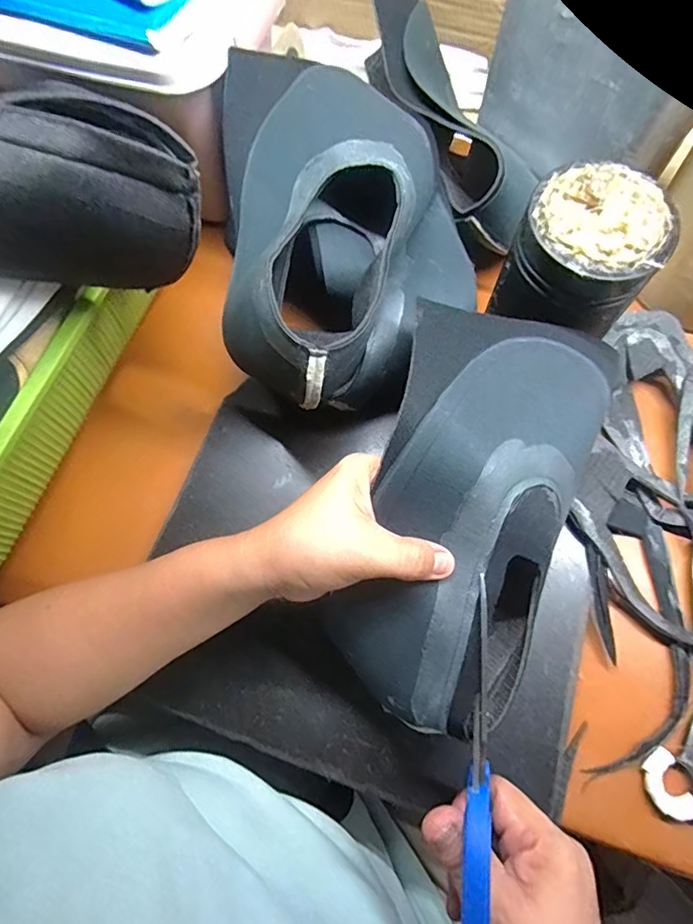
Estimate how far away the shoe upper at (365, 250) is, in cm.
37.7
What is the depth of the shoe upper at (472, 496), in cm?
29.8
